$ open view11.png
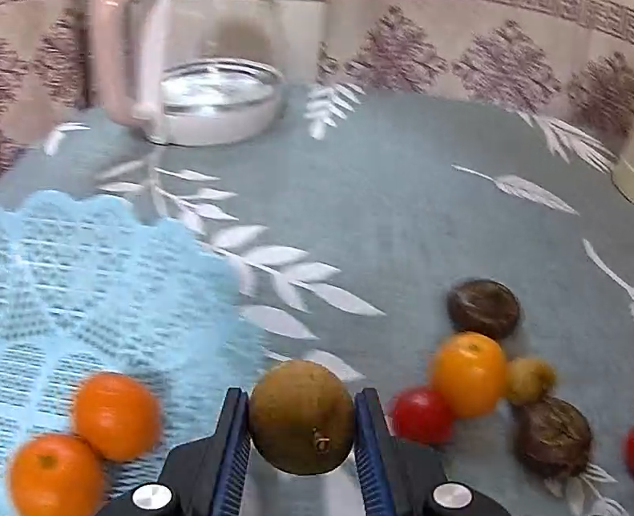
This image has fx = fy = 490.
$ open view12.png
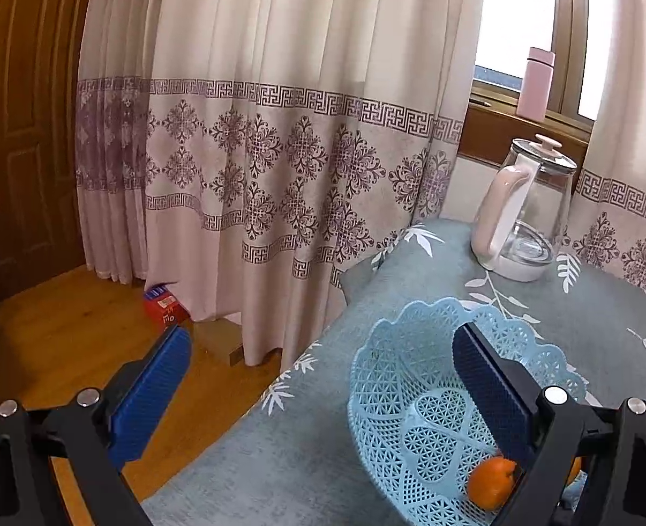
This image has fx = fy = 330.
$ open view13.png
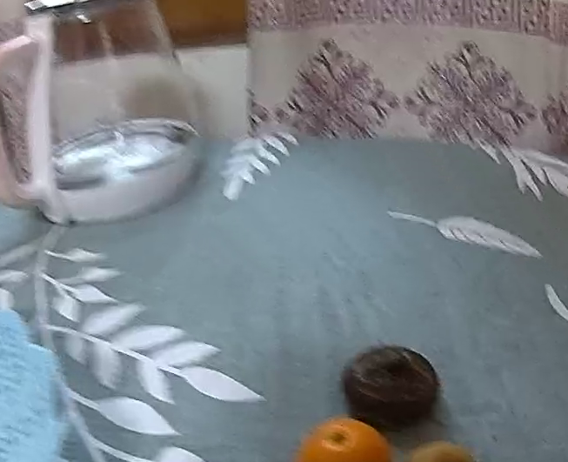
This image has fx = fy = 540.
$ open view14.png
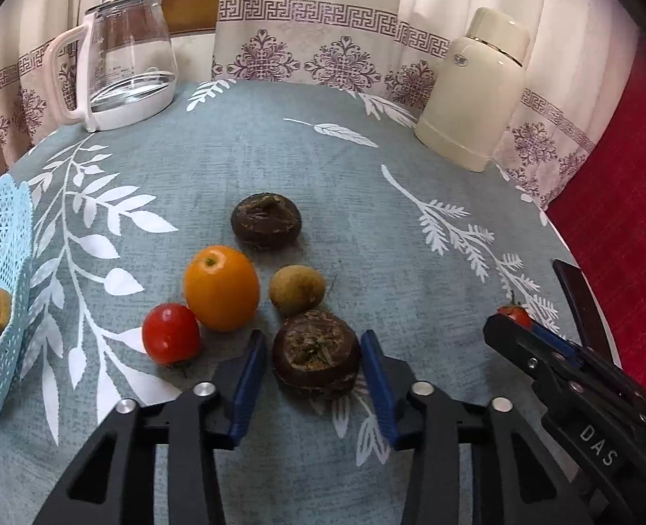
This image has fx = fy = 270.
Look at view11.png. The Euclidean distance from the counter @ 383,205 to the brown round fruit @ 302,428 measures 0.269 m.
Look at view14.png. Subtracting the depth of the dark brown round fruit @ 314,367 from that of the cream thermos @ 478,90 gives 0.149 m.
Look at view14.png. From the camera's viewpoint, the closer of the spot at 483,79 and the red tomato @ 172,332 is the red tomato @ 172,332.
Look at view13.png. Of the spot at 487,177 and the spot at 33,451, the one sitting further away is the spot at 487,177.
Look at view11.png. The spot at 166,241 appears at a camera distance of 0.236 m.
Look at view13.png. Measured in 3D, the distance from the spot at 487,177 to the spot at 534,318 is 0.218 m.
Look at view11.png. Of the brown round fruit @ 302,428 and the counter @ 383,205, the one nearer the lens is the brown round fruit.
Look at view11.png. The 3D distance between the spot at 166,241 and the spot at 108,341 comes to 0.060 m.
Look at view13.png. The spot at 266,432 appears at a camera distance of 0.216 m.
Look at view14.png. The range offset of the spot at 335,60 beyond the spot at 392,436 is 0.352 m.
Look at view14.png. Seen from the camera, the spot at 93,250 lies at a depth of 0.132 m.
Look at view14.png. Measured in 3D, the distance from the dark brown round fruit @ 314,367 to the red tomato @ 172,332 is 0.061 m.
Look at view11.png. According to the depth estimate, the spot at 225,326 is 0.206 m from the camera.
